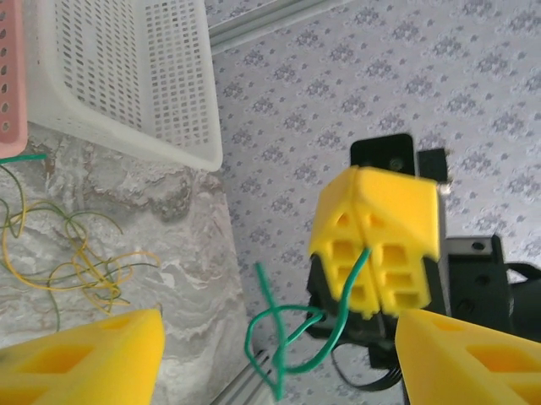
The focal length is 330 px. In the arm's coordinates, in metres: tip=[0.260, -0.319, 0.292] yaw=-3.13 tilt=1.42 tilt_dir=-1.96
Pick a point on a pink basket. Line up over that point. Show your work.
Pink basket: at (13, 126)
Going straight down, the gripper lands: left of the image
Gap right in the image ≈ -0.022 m, ignoring height (the point only appears right of the landing spot because of the viewpoint)
Gap up in the image ≈ 0.157 m
Image right, in the arm's axes = (cos(yaw), sin(yaw)) = (cos(-3.13), sin(-3.13)) = (-1.000, -0.012)
Image up, in the arm's axes = (-sin(yaw), cos(yaw)) = (0.012, -1.000)
Move = gap right × image right + gap up × image up = -0.022 × (-1.000, -0.012) + 0.157 × (0.012, -1.000) = (0.024, -0.157) m
New position = tip + move = (0.260, -0.319) + (0.024, -0.157) = (0.284, -0.476) m
Distance to move = √(0.024² + (-0.157)²) = 0.159 m
Lined up before the move (within 0.02 m)? 0.159 ≥ 0.02, so no
